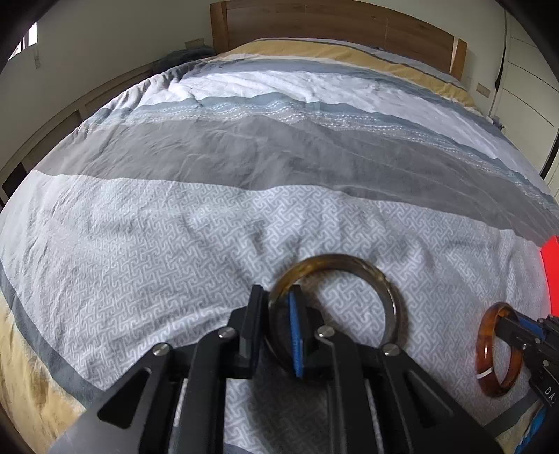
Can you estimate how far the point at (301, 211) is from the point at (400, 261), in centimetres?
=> Somewhere around 7.6 centimetres.
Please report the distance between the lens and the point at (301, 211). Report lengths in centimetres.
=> Maybe 14.8 centimetres.
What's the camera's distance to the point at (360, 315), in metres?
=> Its depth is about 0.104 metres.
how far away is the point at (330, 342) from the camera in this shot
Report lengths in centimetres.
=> Somewhere near 7.2 centimetres.
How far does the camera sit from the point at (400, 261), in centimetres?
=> It's about 12.2 centimetres away.
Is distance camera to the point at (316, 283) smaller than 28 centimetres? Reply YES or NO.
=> YES
